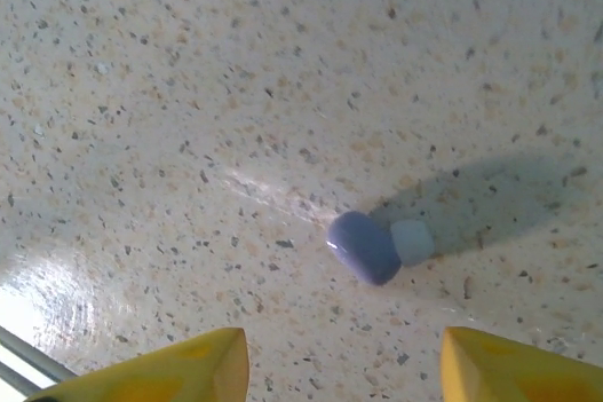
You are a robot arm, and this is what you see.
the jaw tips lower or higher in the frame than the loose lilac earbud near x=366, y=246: lower
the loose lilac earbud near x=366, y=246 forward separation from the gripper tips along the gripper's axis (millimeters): 26
